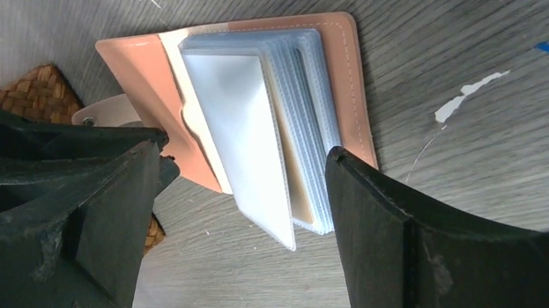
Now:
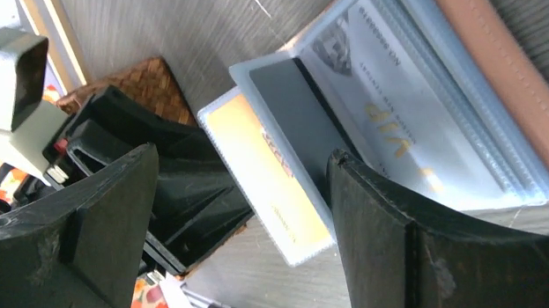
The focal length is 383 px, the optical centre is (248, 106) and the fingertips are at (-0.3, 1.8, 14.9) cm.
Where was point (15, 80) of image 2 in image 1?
out of view
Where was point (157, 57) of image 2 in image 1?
[47, 64]
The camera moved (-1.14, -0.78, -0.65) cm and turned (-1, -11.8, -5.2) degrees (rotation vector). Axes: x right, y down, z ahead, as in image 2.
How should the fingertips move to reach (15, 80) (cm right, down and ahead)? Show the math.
Match in image 1: out of view, so can't triangulate
Depth ≈ 17.6 cm
Right of the camera = (x − centre x) × depth ÷ focal length = (15 − 248) × 17.6 ÷ 383 = -10.7 cm
Down from the camera = (y − centre y) × depth ÷ focal length = (80 − 106) × 17.6 ÷ 383 = -1.2 cm
Offset = (right, down, depth) − fingertips = (-10.7, -1.2, 17.6) − (-0.3, 1.8, 14.9) = (-10.4, -3.0, 2.7) cm
Is that point where the fingertips would close? no
